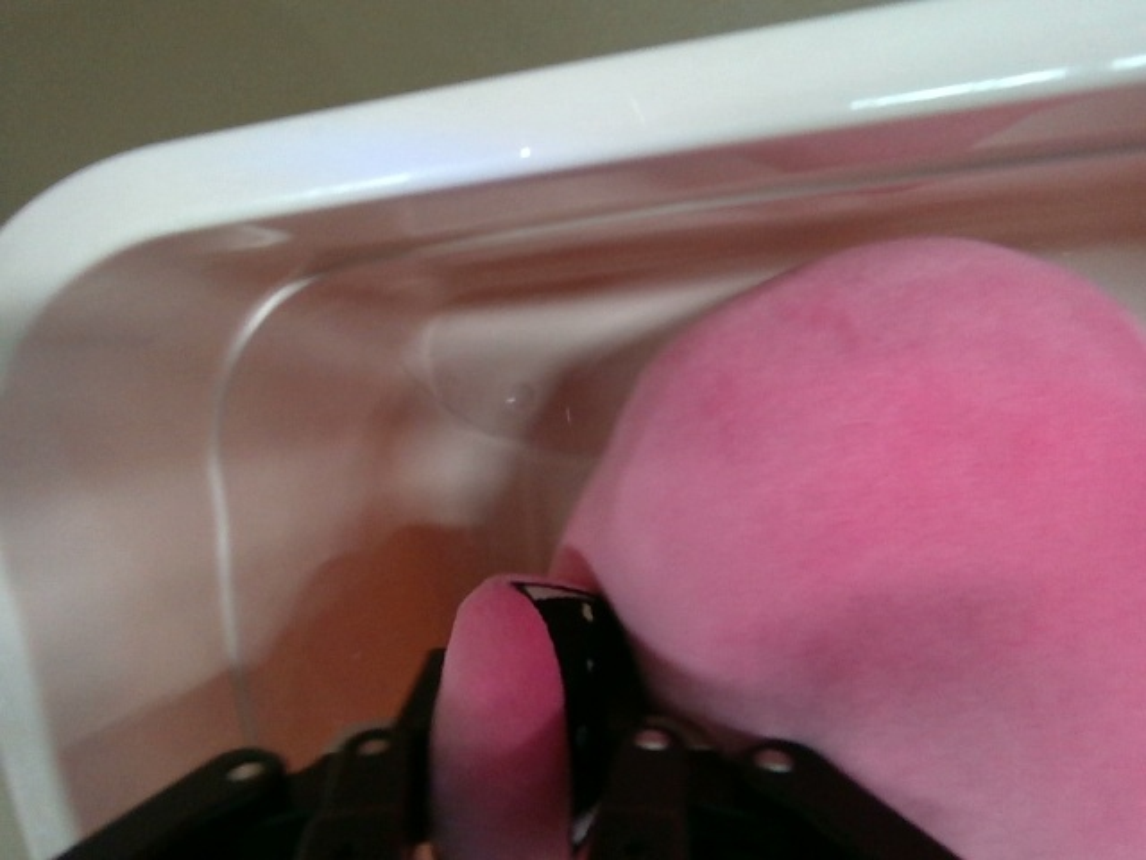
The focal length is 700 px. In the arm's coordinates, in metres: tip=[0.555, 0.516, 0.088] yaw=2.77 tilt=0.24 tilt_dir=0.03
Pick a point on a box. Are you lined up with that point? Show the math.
Box: pixel (324, 357)
Spot straight below the gripper: (593, 560)
Gap right in the image ≈ -0.061 m
Gap up in the image ≈ 0.075 m
Image right, in the arm's axes = (cos(yaw), sin(yaw)) = (cos(2.77), sin(2.77)) = (-0.932, 0.363)
Image up, in the arm's axes = (-sin(yaw), cos(yaw)) = (-0.363, -0.932)
Move = gap right * image right + gap up * image up = -0.061 * (-0.932, 0.363) + 0.075 * (-0.363, -0.932) = (0.030, -0.092) m
Goal = tip + move = (0.555, 0.516) + (0.030, -0.092) = (0.585, 0.424) m
Distance to move = sqrt(0.030^2 + (-0.092)^2) = 0.097 m
Lined up (within 0.02 m)? 0.097 >= 0.02, so no
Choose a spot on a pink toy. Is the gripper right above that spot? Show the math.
Pink toy: pixel (856, 527)
Spot straight below the gripper: (593, 560)
Gap right in the image ≈ 0.067 m
Gap up in the image ≈ 0.048 m
Image right, in the arm's axes = (cos(yaw), sin(yaw)) = (cos(2.77), sin(2.77)) = (-0.932, 0.363)
Image up, in the arm's axes = (-sin(yaw), cos(yaw)) = (-0.363, -0.932)
Move = gap right * image right + gap up * image up = 0.067 * (-0.932, 0.363) + 0.048 * (-0.363, -0.932) = (-0.080, -0.020) m
Goal = tip + move = (0.555, 0.516) + (-0.080, -0.020) = (0.475, 0.496) m
Distance to move = sqrt((-0.080)^2 + (-0.020)^2) = 0.082 m
Lined up (within 0.02 m)? 0.082 >= 0.02, so no
